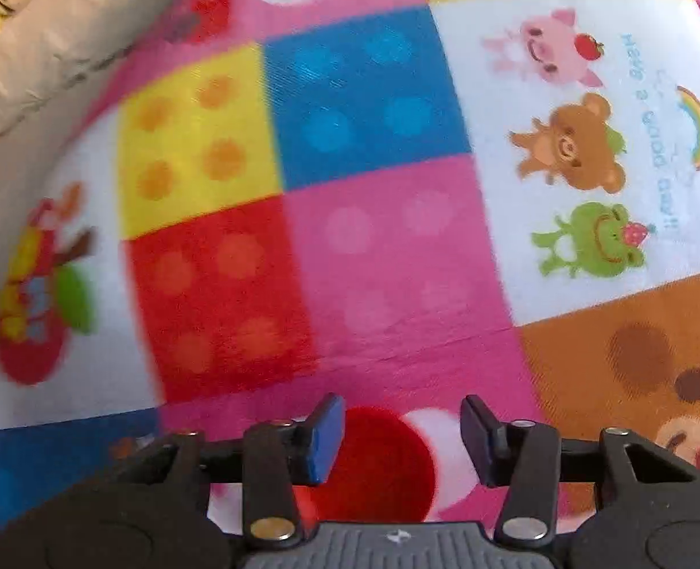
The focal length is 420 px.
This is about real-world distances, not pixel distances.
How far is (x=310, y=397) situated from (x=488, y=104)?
0.177 metres

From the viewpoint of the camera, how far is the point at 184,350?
217mm

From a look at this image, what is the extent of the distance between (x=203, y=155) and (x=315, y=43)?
0.286 feet

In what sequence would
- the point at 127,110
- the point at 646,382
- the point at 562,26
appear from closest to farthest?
the point at 646,382, the point at 562,26, the point at 127,110

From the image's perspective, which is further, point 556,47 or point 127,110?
point 127,110

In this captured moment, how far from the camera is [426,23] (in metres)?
0.204

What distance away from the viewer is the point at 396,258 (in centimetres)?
20.9

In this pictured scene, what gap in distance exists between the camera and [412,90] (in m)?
0.206

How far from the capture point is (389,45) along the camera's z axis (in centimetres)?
20.7

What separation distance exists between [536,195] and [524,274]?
0.138ft

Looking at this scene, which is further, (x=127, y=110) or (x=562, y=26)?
(x=127, y=110)

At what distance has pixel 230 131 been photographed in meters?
0.214

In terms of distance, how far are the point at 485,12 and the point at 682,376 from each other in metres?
0.223

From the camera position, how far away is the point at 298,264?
0.213m

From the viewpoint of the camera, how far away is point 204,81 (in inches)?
8.56

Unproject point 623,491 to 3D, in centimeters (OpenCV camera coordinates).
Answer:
(4.6, 3.6, 5.6)

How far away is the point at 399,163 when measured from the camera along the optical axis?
20.7 centimetres

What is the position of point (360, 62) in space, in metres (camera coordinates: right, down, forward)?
(0.003, -0.120, 0.208)

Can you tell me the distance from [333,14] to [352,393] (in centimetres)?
20.9

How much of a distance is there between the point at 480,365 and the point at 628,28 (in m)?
0.225

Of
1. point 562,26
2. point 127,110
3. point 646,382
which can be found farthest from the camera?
point 127,110

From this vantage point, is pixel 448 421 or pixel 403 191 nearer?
pixel 448 421

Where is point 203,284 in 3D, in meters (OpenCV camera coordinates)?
(-0.077, -0.001, 0.215)
